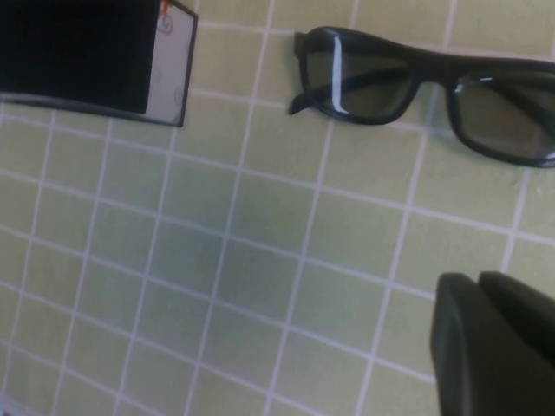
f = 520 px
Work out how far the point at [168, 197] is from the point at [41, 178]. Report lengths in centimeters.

~11 cm

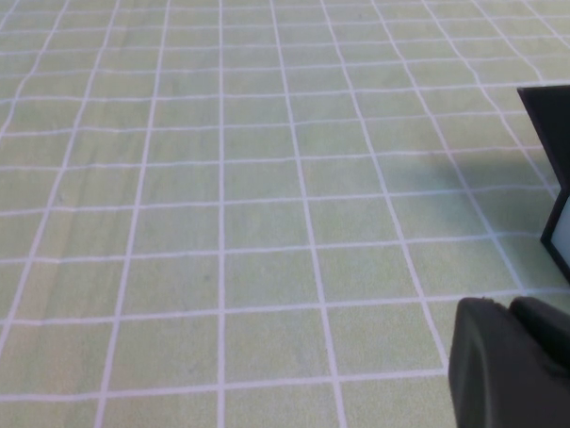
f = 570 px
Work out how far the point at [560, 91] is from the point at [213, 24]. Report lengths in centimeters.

~30 cm

